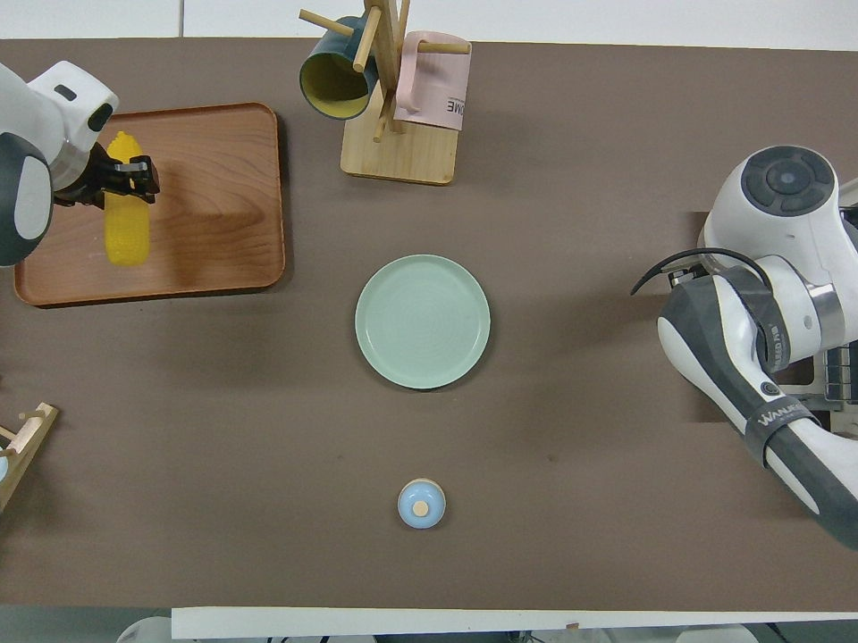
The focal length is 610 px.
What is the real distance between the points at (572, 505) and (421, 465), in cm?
21.4
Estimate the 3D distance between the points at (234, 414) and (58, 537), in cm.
27.8
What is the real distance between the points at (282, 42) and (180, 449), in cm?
59.2
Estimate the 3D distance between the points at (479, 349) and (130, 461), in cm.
49.8
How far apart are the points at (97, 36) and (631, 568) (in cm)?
106.1
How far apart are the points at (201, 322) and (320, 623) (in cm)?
43.8
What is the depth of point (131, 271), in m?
0.85
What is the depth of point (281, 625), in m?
0.82
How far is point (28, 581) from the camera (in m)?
0.81
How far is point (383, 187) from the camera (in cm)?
87.5
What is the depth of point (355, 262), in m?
0.86
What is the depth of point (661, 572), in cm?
82.0
